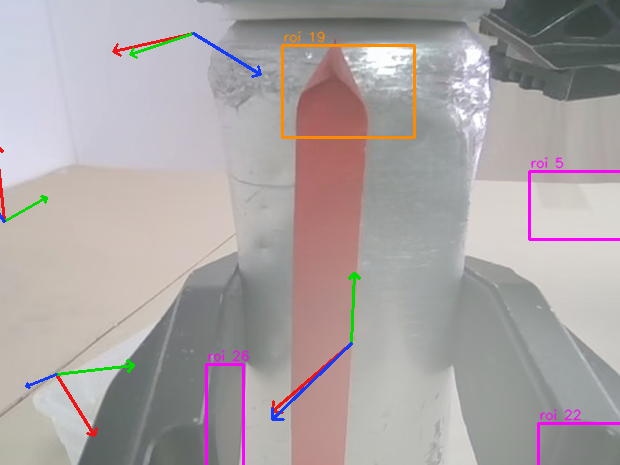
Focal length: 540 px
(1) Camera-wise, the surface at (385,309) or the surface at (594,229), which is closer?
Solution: the surface at (385,309)
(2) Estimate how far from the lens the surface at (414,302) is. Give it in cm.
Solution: 8.0 cm
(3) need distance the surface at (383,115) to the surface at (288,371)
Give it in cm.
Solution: 4.2 cm
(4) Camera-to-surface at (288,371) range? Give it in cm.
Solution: 8.4 cm
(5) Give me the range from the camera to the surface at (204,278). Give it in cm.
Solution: 8.4 cm
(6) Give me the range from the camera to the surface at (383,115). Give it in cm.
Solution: 6.9 cm
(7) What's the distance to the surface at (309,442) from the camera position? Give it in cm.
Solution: 8.7 cm
